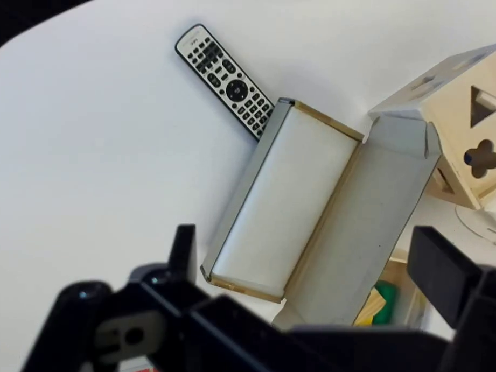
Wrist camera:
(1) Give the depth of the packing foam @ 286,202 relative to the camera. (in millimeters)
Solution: Measured from the camera, the packing foam @ 286,202 is 536 millimeters away.
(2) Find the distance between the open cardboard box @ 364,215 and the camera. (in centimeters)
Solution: Seen from the camera, the open cardboard box @ 364,215 lies at a depth of 49.9 centimeters.
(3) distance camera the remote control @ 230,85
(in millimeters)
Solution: Looking through the camera, the remote control @ 230,85 is about 538 millimeters away.
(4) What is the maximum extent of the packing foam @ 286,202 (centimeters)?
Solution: The estimate for the length of the packing foam @ 286,202 is 24.6 centimeters.
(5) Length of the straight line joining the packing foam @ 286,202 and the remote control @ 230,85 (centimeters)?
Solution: The direct distance between the packing foam @ 286,202 and the remote control @ 230,85 works out to 17.6 centimeters.
